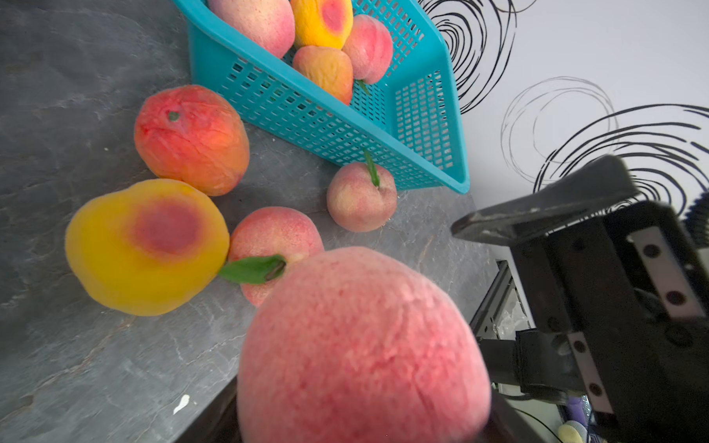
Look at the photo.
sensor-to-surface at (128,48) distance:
21.3 centimeters
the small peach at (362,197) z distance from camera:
26.7 centimeters
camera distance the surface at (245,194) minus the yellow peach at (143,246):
11.7 centimeters
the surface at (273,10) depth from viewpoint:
22.9 centimeters
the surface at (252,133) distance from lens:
27.2 centimeters
